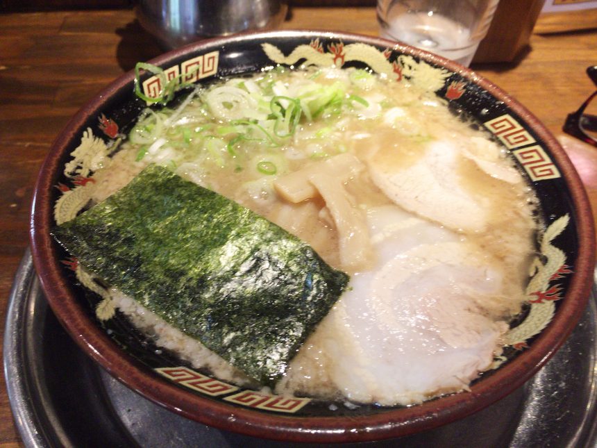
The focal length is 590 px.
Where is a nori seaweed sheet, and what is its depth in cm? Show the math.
Position in the image: (208, 269)
Edges: (85, 211), (316, 324)
Size in pixels = √((316 - 85)² + (324 - 211)²) = 257 px
Real size ≈ 9.2 cm
Depth = focal length · real size / size in pixels = 590 · 9.2 / 257 = 21.1 cm
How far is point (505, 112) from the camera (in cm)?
26.9
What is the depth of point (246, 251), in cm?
21.2
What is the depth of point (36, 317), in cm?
23.3
